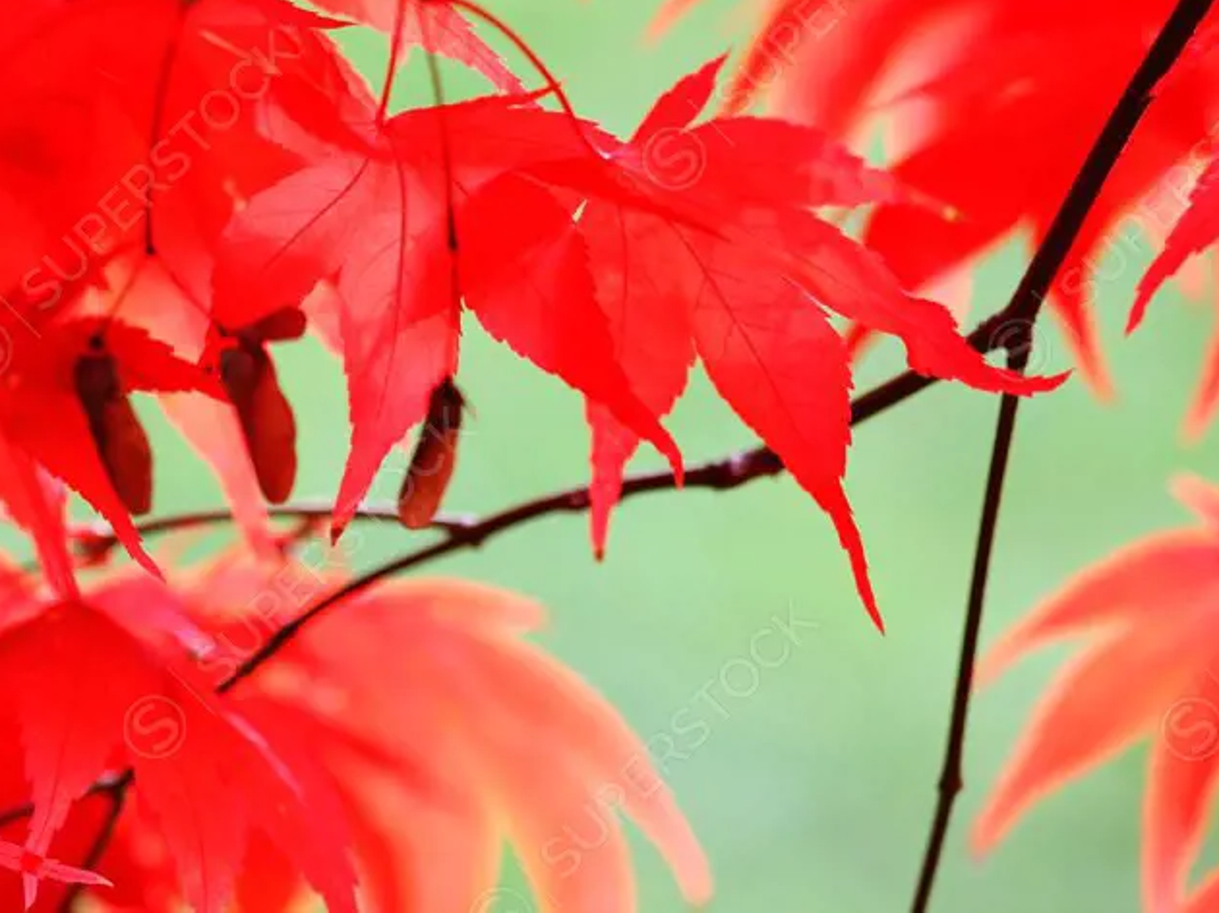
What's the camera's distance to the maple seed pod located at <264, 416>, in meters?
approximately 0.275 m
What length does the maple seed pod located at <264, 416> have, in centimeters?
approximately 1.7 cm
